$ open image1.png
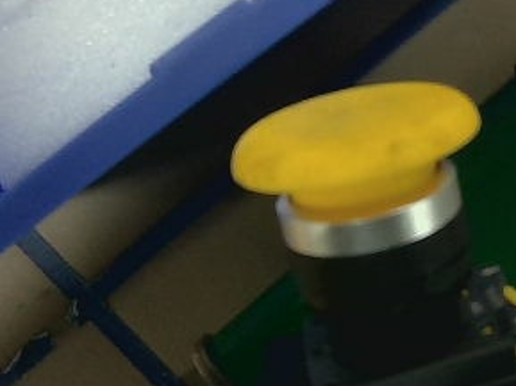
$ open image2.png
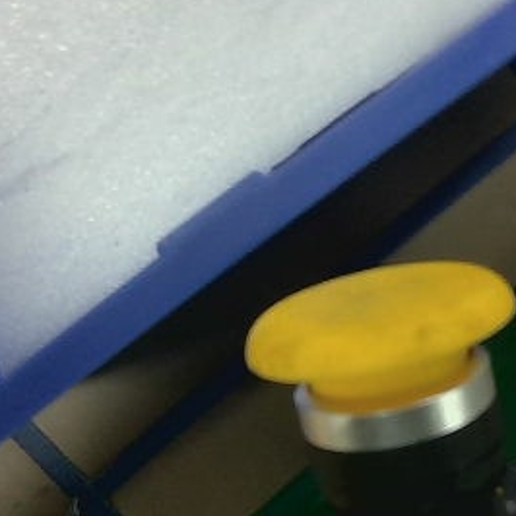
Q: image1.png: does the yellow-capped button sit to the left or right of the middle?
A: right
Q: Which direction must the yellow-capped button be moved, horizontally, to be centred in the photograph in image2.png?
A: left
